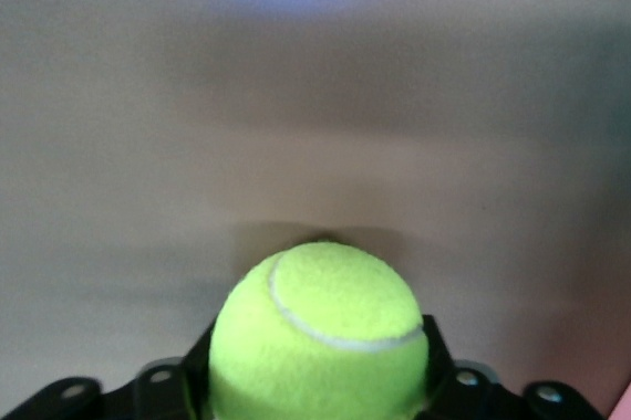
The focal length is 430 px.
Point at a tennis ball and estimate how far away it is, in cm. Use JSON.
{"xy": [318, 350], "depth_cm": 10.8}
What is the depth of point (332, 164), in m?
0.130
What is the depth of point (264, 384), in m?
0.105
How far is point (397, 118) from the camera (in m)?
0.125
